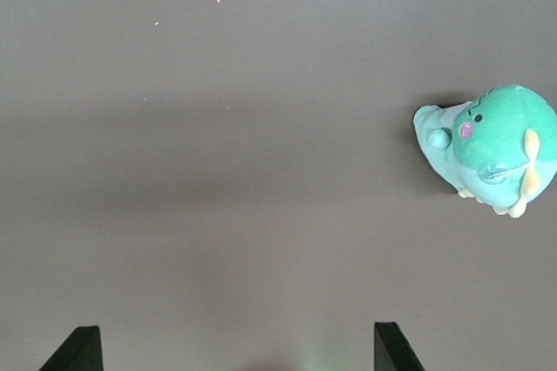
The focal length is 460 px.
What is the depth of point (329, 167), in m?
0.628
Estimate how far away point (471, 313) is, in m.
0.686
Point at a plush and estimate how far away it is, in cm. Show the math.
Position in the image: (495, 144)
Opposite edges: (480, 96), (511, 216)
Size in the image = √((511 − 480)² + (216 − 96)²) = 124 px
Actual size ≈ 12.7 cm
Distance from the camera = focal length × actual size ÷ size in the image = 460 × 12.7 ÷ 124 = 47.1 cm
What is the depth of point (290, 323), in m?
0.701
